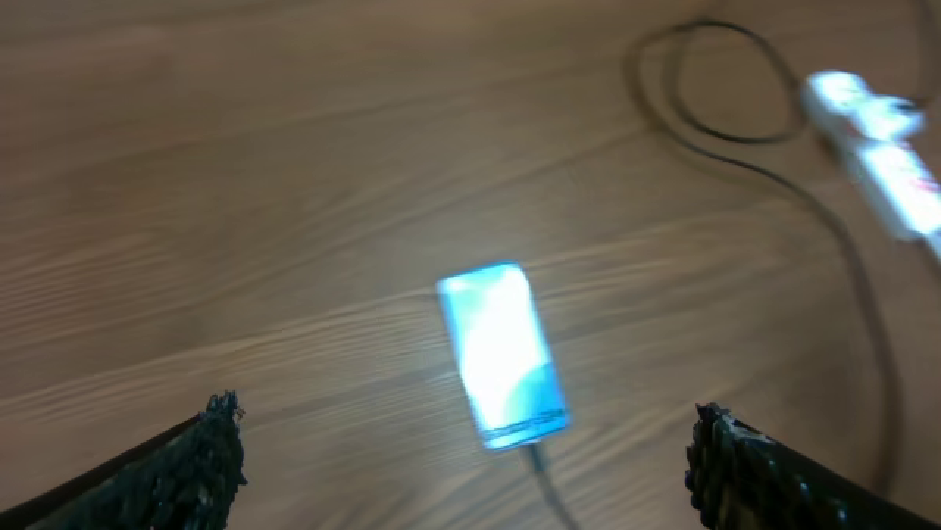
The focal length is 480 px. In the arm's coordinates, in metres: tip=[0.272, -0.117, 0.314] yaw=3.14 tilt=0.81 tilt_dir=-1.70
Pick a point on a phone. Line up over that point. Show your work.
Phone: at (488, 306)
Going straight down, the gripper lands at: (419, 438)
Error right in the image ~ 0.059 m
Error up in the image ~ 0.115 m
Image right, in the arm's axes = (cos(yaw), sin(yaw)) = (cos(3.14), sin(3.14)) = (-1.000, 0.002)
Image up, in the arm's axes = (-sin(yaw), cos(yaw)) = (-0.002, -1.000)
Move = error right * image right + error up * image up = 0.059 * (-1.000, 0.002) + 0.115 * (-0.002, -1.000) = (-0.059, -0.115) m
New position = tip + move = (0.272, -0.117) + (-0.059, -0.115) = (0.213, -0.232) m
Length of the move = sqrt((-0.059)**2 + (-0.115)**2) = 0.129 m
Lined up to begin with (within 0.02 m)? 0.129 >= 0.02, so no
